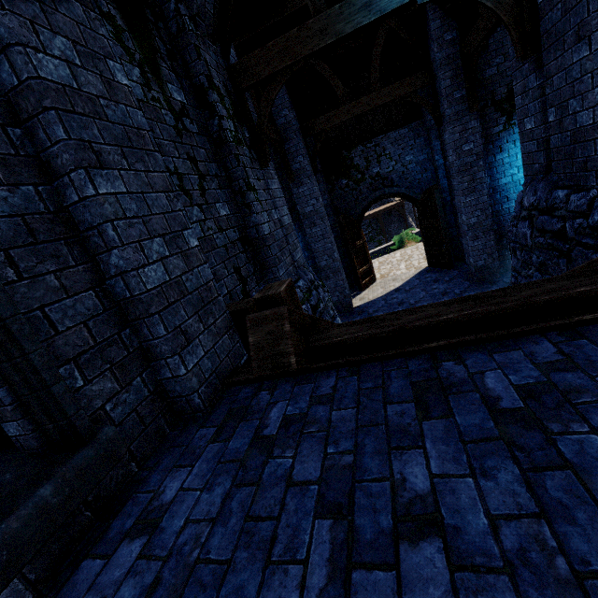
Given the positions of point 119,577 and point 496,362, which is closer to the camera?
point 119,577

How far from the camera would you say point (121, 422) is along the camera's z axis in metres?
2.16

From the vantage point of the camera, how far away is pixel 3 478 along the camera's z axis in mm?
1523

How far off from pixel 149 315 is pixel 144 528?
1368 millimetres

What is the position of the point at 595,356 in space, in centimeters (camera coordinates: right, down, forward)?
(176, 34, 177)

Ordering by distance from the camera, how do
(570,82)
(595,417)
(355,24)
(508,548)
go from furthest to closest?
(355,24)
(570,82)
(595,417)
(508,548)

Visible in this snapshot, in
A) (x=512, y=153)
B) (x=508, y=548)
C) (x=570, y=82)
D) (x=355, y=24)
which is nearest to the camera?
(x=508, y=548)

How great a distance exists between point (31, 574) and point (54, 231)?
1960mm

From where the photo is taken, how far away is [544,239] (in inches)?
186

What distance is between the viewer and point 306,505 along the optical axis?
1504 millimetres

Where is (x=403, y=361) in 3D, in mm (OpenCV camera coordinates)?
(827, 493, 2373)

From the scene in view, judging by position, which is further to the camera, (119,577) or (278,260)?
(278,260)

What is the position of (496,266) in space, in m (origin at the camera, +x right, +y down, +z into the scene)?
(6.73, -1.10, 10.18)

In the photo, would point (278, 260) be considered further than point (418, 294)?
No

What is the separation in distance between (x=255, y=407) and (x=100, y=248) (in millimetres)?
1703

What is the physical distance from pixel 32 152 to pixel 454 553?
3218mm

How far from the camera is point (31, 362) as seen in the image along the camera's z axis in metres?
1.53

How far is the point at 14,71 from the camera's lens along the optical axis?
1.88 meters

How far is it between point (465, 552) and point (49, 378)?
2.05 m

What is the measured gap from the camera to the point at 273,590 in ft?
3.97

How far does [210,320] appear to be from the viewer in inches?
117

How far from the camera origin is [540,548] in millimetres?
1056

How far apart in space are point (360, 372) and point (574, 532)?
1.46 meters
